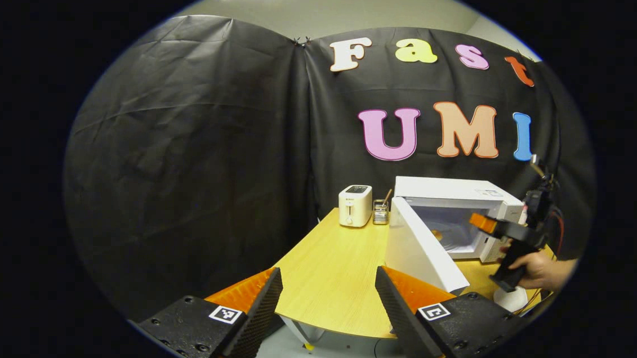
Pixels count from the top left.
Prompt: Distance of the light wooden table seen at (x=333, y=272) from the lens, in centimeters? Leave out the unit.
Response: 43.5

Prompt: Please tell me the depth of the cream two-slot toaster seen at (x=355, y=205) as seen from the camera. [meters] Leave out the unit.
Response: 0.661

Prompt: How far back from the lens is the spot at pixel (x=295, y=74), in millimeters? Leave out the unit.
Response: 825

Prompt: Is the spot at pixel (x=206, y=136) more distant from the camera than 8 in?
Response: yes

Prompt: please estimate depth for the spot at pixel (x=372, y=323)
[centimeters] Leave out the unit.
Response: 23.9

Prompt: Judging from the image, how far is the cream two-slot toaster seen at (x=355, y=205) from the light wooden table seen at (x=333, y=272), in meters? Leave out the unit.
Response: 0.305

